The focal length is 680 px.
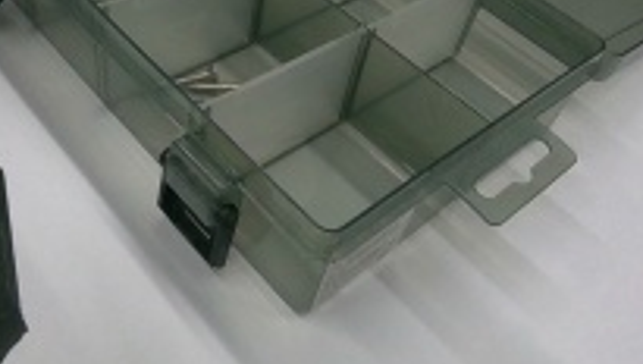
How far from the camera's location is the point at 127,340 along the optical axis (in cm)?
17.3

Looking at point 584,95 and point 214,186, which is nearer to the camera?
point 214,186

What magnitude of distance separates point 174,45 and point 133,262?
7.6cm

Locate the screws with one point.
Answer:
(208, 86)

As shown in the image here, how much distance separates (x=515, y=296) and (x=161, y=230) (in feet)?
0.345

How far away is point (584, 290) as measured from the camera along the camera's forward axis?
0.211 m

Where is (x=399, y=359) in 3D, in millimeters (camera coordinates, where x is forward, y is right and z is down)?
(185, 20, 47)

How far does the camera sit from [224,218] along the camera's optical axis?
171 mm

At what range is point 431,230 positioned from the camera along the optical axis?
0.214 metres

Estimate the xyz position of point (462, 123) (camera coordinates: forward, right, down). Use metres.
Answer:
(0.194, 0.039, -0.017)

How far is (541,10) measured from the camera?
0.234 metres

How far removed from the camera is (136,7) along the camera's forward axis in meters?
0.199

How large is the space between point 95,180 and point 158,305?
4.6 cm

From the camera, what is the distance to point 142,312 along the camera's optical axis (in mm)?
179

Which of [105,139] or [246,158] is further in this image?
[105,139]

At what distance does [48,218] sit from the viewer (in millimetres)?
191

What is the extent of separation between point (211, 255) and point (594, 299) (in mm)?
115

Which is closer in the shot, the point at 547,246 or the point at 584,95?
the point at 547,246
